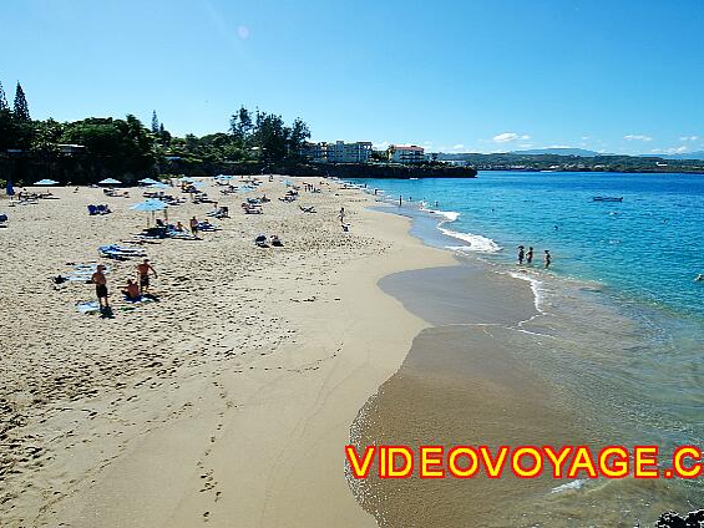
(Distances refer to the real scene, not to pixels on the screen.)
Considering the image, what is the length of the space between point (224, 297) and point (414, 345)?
644cm

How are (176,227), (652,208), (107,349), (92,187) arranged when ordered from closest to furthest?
(107,349) → (176,227) → (92,187) → (652,208)

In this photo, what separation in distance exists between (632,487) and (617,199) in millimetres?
82569

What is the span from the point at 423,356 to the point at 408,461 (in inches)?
173

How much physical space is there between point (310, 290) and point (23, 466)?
10618 millimetres

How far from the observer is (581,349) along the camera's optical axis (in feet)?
41.1

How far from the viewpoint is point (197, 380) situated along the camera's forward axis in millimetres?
9397

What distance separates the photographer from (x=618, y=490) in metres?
7.07

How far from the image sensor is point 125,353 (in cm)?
1030

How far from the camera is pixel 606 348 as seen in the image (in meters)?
12.7

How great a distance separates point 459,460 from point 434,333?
5.98 metres

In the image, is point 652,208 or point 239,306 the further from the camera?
point 652,208

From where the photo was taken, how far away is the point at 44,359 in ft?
31.7

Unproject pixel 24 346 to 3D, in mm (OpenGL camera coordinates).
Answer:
(-7089, -1794, -10116)

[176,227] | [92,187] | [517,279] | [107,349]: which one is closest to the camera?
[107,349]

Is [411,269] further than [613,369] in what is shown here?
Yes

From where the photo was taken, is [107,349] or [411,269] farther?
[411,269]

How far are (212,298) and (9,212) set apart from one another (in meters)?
24.2

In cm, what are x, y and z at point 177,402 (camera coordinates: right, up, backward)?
(-323, -257, -858)

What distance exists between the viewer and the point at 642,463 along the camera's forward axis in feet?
25.5

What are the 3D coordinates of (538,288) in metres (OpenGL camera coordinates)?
(7.90, -1.03, -19.21)

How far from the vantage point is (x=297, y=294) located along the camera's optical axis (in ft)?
52.4

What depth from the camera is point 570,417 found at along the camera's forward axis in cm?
893
